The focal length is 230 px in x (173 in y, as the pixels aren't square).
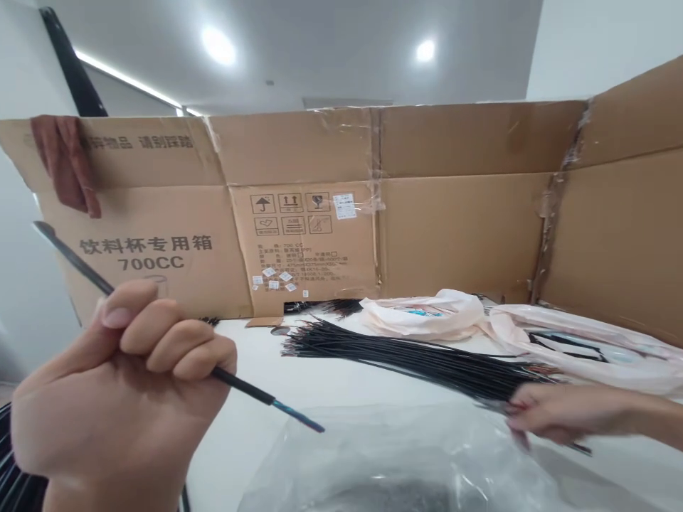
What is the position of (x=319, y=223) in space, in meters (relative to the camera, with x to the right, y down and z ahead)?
(-0.058, -0.118, 0.614)

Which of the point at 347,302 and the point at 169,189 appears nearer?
the point at 169,189

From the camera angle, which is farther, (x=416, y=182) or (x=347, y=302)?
(x=347, y=302)

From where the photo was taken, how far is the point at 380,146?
1.777ft

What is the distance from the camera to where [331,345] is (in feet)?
1.655

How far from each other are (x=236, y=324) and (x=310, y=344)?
27.0 cm

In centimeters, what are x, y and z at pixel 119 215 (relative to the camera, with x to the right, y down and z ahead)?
(-57.2, -14.0, 61.4)

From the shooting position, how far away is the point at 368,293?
66.4 centimetres

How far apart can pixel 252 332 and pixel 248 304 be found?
0.119 m

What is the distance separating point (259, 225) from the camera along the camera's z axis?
2.053 ft

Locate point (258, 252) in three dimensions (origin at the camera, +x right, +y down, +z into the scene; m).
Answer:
(-0.230, -0.014, 0.645)

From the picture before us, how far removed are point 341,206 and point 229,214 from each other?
0.997 ft

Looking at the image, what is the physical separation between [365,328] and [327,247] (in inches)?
12.00

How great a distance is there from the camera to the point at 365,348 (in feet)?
1.560

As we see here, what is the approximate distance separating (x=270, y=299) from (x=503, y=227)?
0.746m

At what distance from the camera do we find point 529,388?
250 millimetres

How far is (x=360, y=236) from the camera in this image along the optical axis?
24.38 inches

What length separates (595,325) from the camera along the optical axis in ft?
1.560

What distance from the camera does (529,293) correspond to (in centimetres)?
70.3

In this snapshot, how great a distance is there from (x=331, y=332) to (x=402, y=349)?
17.2 cm
